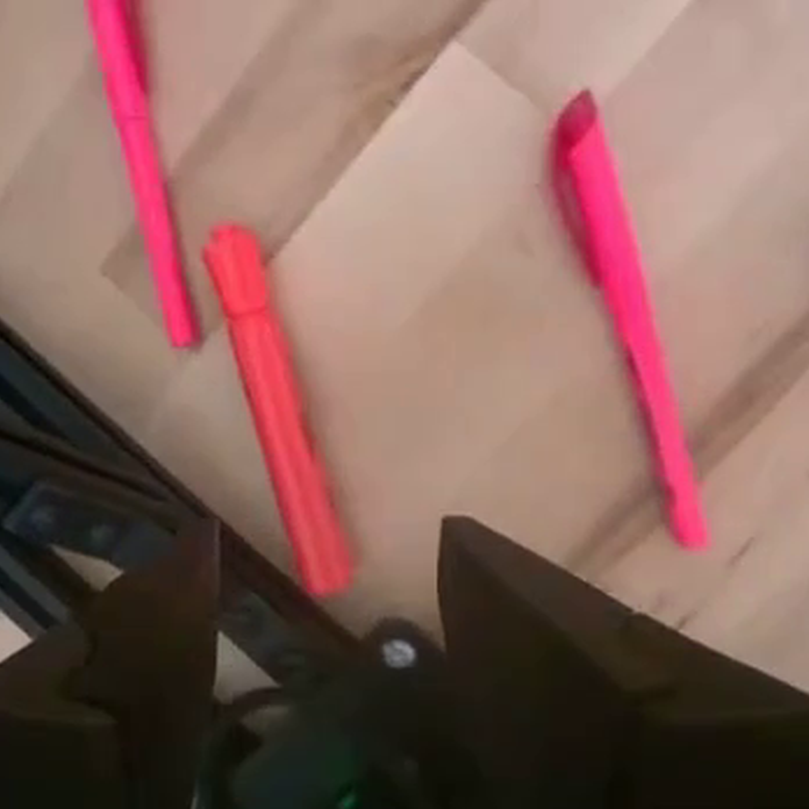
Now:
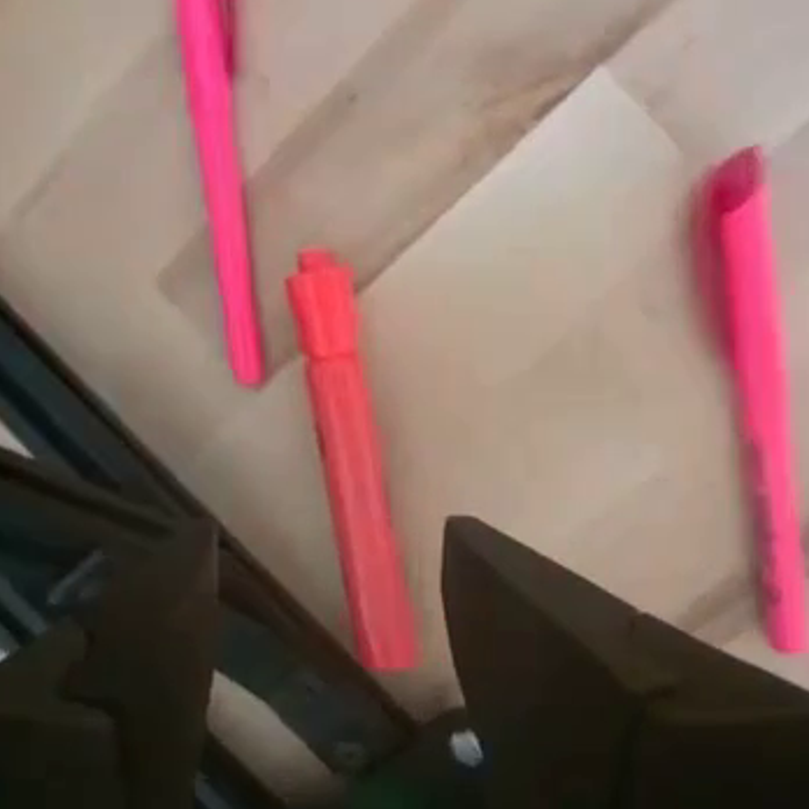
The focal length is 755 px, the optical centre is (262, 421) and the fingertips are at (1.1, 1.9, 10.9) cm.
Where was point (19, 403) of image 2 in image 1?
out of view
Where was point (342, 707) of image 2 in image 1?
[284, 624]
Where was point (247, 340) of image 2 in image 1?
[178, 307]
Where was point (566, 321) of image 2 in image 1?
[450, 263]
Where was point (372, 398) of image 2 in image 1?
[289, 346]
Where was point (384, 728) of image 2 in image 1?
[326, 643]
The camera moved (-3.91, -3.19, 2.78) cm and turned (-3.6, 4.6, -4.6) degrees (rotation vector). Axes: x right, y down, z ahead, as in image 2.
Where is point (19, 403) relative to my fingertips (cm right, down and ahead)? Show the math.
Same point in image 1: out of view, so can't triangulate
Estimated depth ≈ 21.8 cm
Right of the camera = (x - centre x) · depth / focal length = (19 - 262) · 21.8 / 755 = -7.0 cm
Down from the camera = (y - centre y) · depth / focal length = (403 - 421) · 21.8 / 755 = -0.5 cm
Offset = (right, down, depth) - fingertips = (-7.0, -0.5, 21.8) - (1.1, 1.9, 10.9) = (-8.1, -2.4, 10.9) cm
Between the fingers? no
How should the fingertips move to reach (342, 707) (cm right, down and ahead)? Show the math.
Same point in image 1: (284, 624)
Lens distortion: small
Corrected for the turn = (284, 624) rotated by (3.6, -4.6, 4.6) degrees = (209, 573)
Shift in y = 573 - 707 = -134 px
Pixels from centre = 573 - 421 = 152 px
Depth = (focal length · move down - pixels from centre · move ahead) / shift = (755 · (-3.19) - 152 · 2.78) / (-134) = (-2408.45 - 422.56) / (-134) = -2831.01 / (-134) = 21.1 cm
Right of the camera = (x - centre x) · depth / focal length = (342 - 262) · 21.1 / 755 = 2.2 cm
Down from the camera = (y - centre y) · depth / focal length = (707 - 421) · 21.1 / 755 = 8.0 cm
Offset = (right, down, depth) - fingertips = (2.2, 8.0, 21.1) - (1.1, 1.9, 10.9) = (1.1, 6.1, 10.2) cm
Between the fingers? no
